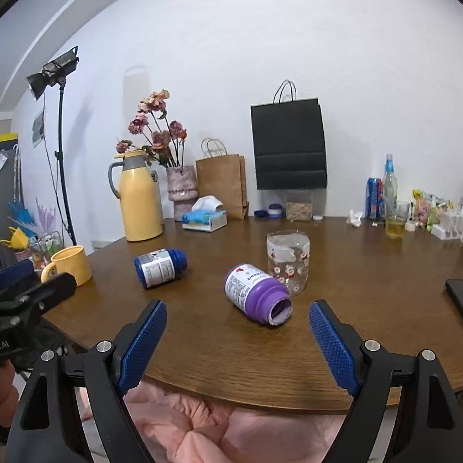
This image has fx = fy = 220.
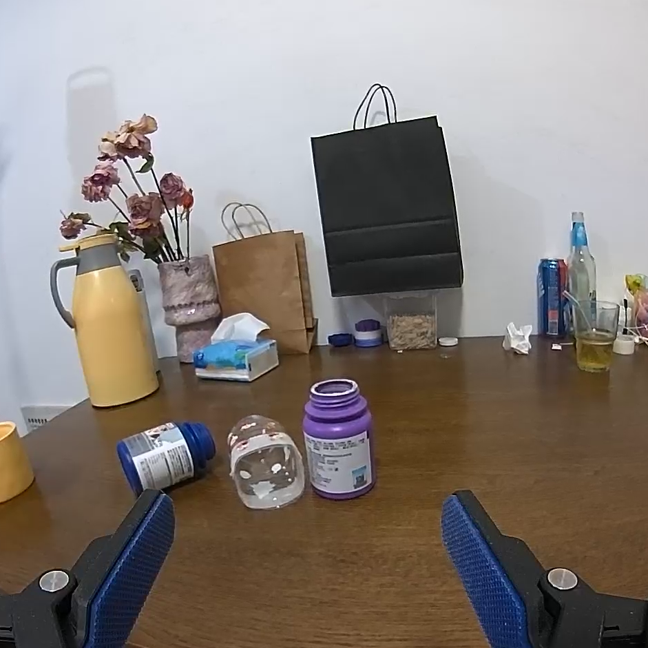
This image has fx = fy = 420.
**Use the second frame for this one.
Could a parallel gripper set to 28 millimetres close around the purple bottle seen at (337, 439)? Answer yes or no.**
no

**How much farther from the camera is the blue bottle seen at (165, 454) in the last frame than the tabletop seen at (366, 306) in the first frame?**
115 millimetres

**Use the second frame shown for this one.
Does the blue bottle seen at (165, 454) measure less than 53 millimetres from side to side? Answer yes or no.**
no

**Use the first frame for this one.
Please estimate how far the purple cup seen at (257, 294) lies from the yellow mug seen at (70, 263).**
approx. 420 millimetres

